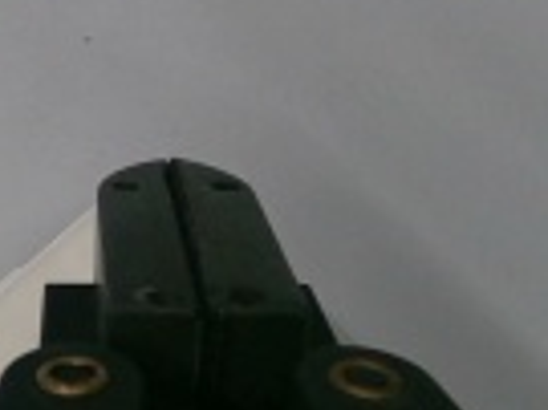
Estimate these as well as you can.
What's the depth of the spot at (x=310, y=188) in this frame? No need to be exact. Reply in plain English. Looks like 18 centimeters.
the camera and the spot at (x=103, y=298) more than 6.4 centimeters apart? Yes.
Is it the case that the spot at (x=448, y=359) lies farther from the camera than the spot at (x=30, y=278)? Yes.
